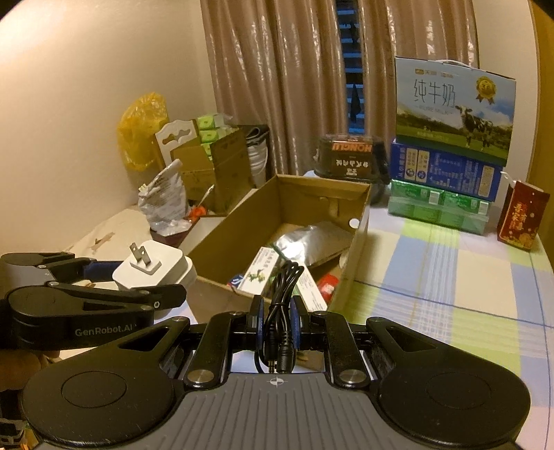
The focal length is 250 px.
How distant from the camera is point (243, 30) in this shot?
4.400 feet

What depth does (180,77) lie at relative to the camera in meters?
1.535

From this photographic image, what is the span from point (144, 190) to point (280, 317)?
1137 millimetres

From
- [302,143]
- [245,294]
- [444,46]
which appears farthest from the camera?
[302,143]

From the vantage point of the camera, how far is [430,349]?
64mm

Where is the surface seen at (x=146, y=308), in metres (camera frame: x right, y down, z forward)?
(-0.078, 0.041, 0.137)

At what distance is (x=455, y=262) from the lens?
44.2 cm

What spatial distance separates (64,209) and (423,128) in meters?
1.684

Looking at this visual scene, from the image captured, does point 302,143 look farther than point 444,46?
Yes

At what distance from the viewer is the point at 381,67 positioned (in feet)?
3.824

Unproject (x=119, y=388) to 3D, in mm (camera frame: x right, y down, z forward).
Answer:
(-37, 35, 45)

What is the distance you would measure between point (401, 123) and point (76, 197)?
5.289 ft

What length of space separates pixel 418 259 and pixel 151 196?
107.8 centimetres

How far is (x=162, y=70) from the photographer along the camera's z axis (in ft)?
4.544

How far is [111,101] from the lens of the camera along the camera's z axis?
116.8cm

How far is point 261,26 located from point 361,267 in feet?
5.373

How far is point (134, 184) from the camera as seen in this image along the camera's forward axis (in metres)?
1.510

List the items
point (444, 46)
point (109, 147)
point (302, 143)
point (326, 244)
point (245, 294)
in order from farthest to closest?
1. point (302, 143)
2. point (109, 147)
3. point (444, 46)
4. point (326, 244)
5. point (245, 294)

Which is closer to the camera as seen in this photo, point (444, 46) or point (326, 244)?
point (326, 244)

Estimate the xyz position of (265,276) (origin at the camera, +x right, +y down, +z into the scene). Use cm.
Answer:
(-1.9, 5.6, 39.9)

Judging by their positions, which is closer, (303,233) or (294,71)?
(303,233)

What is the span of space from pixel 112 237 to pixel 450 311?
1494mm

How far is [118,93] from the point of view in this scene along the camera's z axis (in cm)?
118.7
